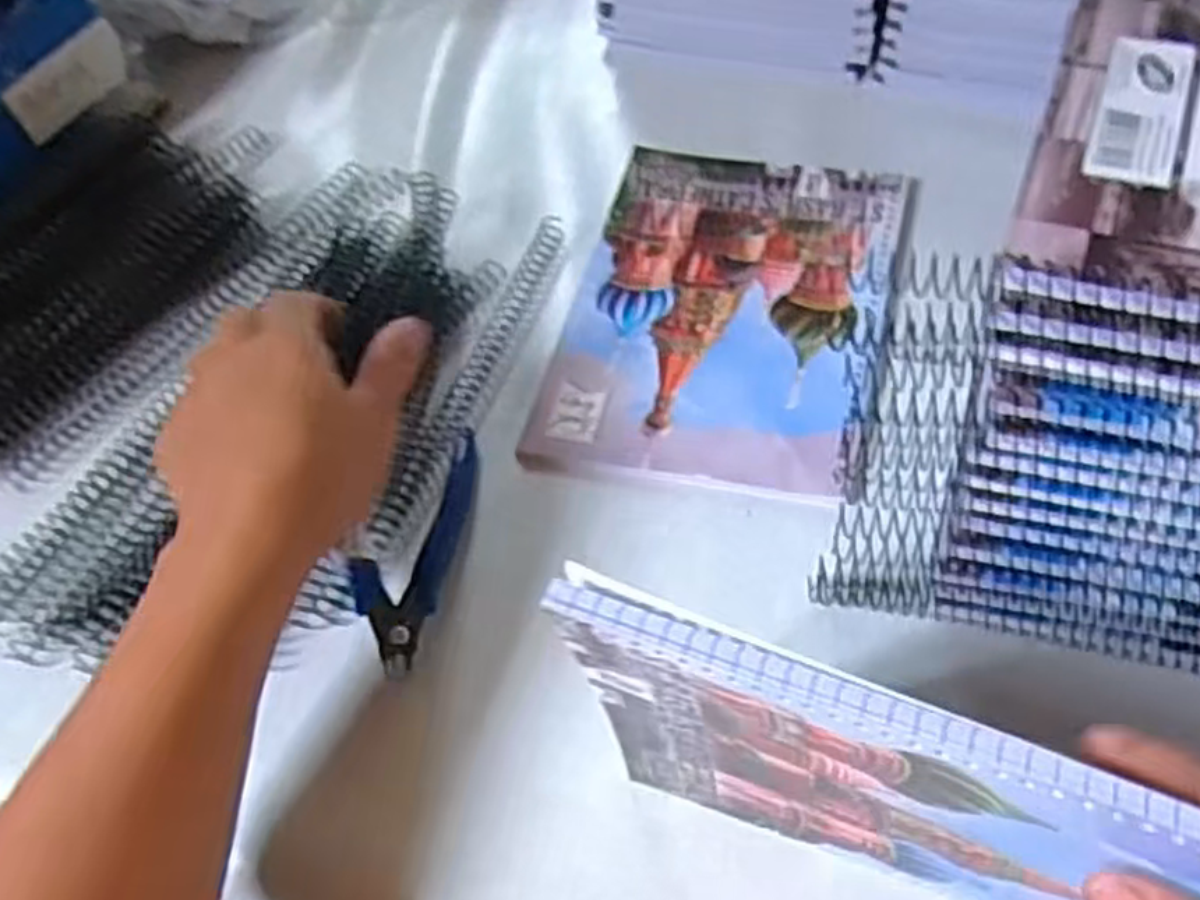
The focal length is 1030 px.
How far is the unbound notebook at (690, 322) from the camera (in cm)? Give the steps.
Edges: (753, 160), (677, 478)
Physical span ≈ 15.3 cm
Apparent span = sqrt((753 - 677)^2 + (478 - 160)^2) = 327 px
Depth = focal length * physical span / apparent span = 1030 * 15.3 / 327 = 48.2 cm
